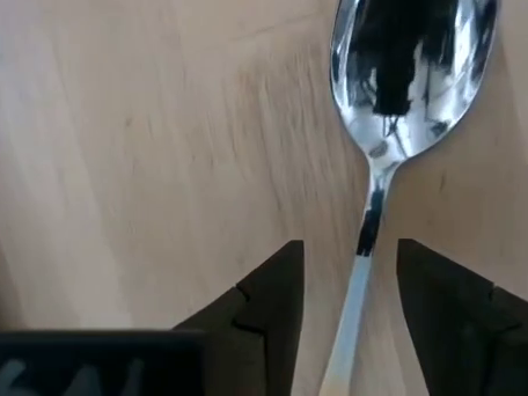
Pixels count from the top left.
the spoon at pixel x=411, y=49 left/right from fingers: right by 0.015 meters
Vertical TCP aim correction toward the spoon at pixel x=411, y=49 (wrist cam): up
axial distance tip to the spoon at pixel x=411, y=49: 0.007 meters
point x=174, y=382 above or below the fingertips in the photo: below
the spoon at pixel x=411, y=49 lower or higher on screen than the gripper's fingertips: higher
